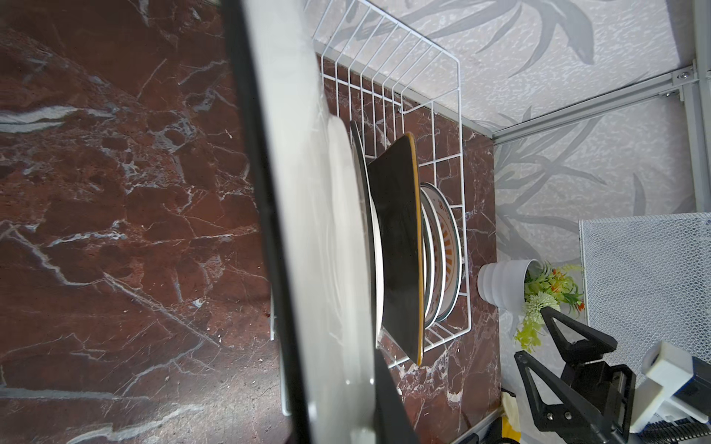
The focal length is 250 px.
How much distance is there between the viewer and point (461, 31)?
0.429m

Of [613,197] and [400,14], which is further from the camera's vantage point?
[613,197]

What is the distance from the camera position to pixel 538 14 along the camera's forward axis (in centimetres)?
39.7

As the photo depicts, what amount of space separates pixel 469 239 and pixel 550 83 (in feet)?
1.231

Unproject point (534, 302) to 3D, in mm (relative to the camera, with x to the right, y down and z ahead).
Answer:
(380, 161, 528)

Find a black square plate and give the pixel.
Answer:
[400,250]

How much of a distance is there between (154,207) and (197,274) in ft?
0.280

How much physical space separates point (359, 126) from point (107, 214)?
1.206 ft

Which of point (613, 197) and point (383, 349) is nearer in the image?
point (383, 349)

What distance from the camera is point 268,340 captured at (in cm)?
34.6

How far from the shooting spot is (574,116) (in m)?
0.640

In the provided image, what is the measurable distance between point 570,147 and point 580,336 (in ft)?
1.695

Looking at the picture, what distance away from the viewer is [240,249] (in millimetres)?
331

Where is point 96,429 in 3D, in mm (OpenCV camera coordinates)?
(-256, 194, 247)

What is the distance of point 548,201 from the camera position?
2.275ft

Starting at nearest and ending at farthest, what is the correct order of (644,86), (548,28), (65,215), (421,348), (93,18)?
1. (421,348)
2. (65,215)
3. (93,18)
4. (548,28)
5. (644,86)

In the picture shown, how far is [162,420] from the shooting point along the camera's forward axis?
27.6 cm

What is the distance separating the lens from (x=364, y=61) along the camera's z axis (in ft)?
1.582

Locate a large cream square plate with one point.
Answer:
(319, 269)
